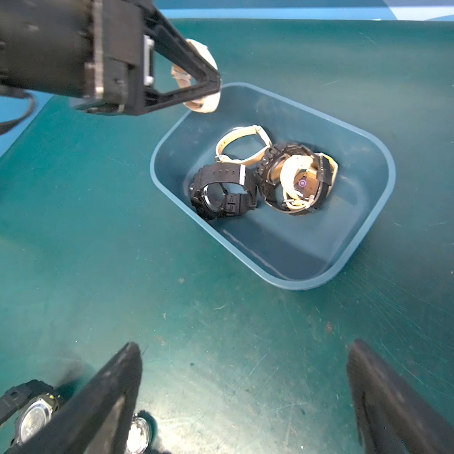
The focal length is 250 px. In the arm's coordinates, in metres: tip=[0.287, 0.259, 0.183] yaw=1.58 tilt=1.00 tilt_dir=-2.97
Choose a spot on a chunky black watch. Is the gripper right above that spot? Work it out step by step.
Chunky black watch: at (224, 204)
Spot straight below the gripper: (286, 371)
Error right in the picture ≈ -0.058 m
Error up in the picture ≈ 0.163 m
Picture right, in the arm's axes = (cos(yaw), sin(yaw)) = (cos(1.58), sin(1.58)) = (-0.009, 1.000)
Picture up, in the arm's axes = (-sin(yaw), cos(yaw)) = (-1.000, -0.009)
Move = error right × picture right + error up × picture up = -0.058 × (-0.009, 1.000) + 0.163 × (-1.000, -0.009) = (-0.162, -0.059) m
New position = tip + move = (0.287, 0.259) + (-0.162, -0.059) = (0.125, 0.200) m
Length of the move = √((-0.162)² + (-0.059)²) = 0.172 m
Lined up (within 0.02 m)? 0.172 ≥ 0.02, so no
